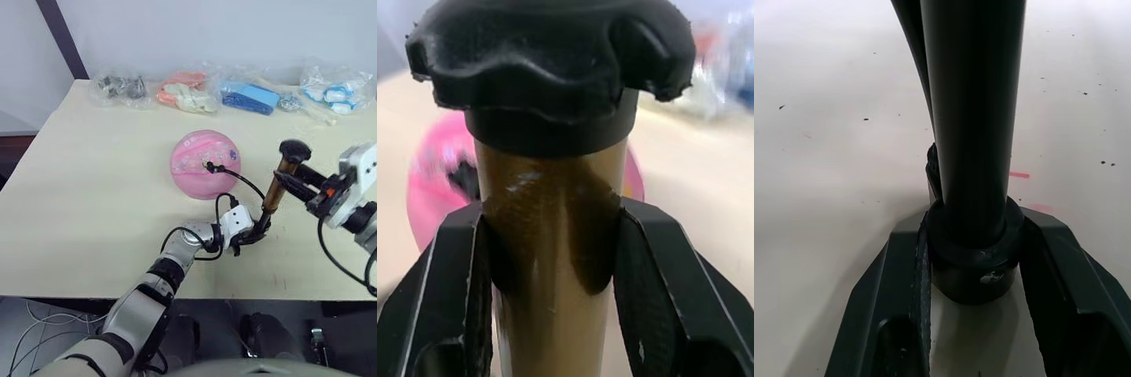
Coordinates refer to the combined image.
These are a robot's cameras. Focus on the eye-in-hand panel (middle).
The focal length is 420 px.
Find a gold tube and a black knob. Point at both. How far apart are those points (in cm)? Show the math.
Gold tube: at (551, 244), depth ≈ 7.9 cm
Black knob: at (551, 38), depth ≈ 6.0 cm
Difference across the image ≈ 3.2 cm
Depth difference = 7.9 − 6.0 = 1.9 cm
Straight-line distance = √(difference across the image² + depth difference²) = √(3.2² + 1.9²) = 3.7 cm
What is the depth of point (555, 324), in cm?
9.3
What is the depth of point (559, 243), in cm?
7.9
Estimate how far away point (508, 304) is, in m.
0.091
